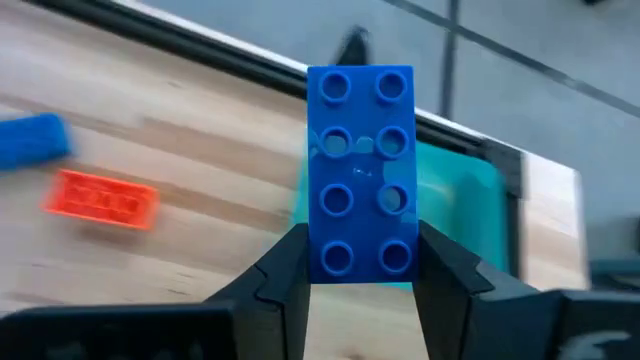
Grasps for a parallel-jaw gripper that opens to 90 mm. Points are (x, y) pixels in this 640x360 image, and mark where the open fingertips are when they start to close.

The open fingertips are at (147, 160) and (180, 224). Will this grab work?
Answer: No

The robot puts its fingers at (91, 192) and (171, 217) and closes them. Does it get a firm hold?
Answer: No

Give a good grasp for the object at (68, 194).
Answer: [[98, 238], [122, 173]]

